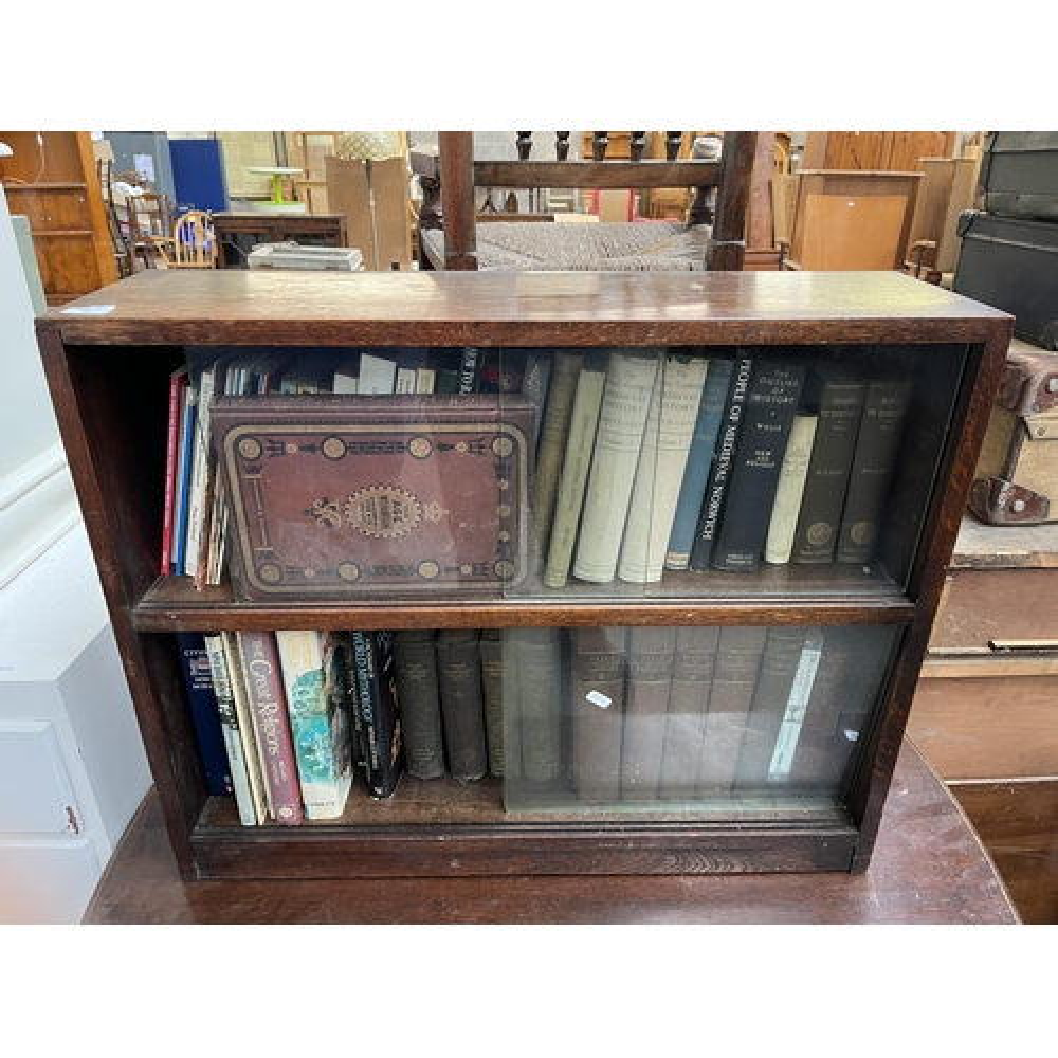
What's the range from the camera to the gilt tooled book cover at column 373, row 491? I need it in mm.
The camera is 1064 mm from the gilt tooled book cover at column 373, row 491.
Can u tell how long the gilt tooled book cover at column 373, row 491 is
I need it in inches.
I make the gilt tooled book cover at column 373, row 491 about 10.9 in.
